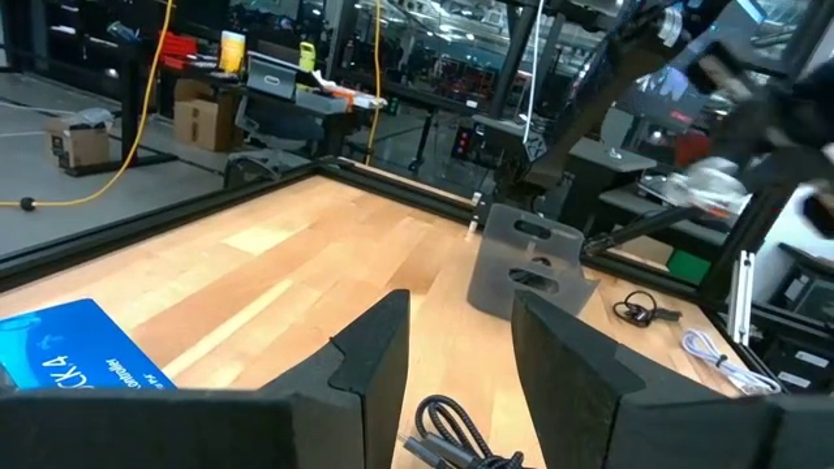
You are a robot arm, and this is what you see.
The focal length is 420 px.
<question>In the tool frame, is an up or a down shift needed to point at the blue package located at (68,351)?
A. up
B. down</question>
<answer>B</answer>
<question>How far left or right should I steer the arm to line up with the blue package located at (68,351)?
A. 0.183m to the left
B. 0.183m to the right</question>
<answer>A</answer>
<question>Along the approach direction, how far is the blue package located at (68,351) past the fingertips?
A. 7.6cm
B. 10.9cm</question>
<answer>A</answer>
